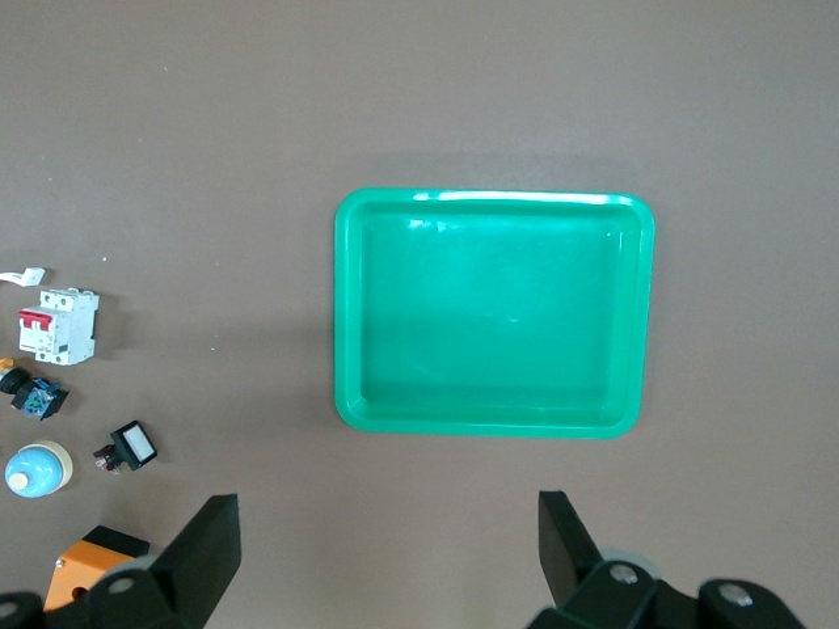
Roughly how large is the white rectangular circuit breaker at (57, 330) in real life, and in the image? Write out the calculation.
True size ≈ 8.0 cm
Edges: (54, 363), (61, 290)
Apparent size = √((61 - 54)² + (363 - 290)²) = 73 px
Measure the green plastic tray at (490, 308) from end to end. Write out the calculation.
True size ≈ 33.1 cm
Edges: (335, 310), (646, 316)
Apparent size = √((646 - 335)² + (316 - 310)²) = 311 px
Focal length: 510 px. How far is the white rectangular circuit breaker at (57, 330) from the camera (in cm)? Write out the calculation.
Depth = focal length × true size / apparent size = 510 × 8.0 / 73 = 55.9 cm
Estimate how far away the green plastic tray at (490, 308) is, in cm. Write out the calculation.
Depth = focal length × true size / apparent size = 510 × 33.1 / 311 = 54.3 cm
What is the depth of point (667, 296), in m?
0.554
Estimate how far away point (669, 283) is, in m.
0.552
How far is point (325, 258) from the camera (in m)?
0.564
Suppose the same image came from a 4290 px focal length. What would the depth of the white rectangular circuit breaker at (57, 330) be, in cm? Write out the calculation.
Depth = focal length × true size / apparent size = 4290 × 8.0 / 73 = 470.1 cm
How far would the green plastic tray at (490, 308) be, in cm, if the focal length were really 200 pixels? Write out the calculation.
Depth = focal length × true size / apparent size = 200 × 33.1 / 311 = 21.3 cm
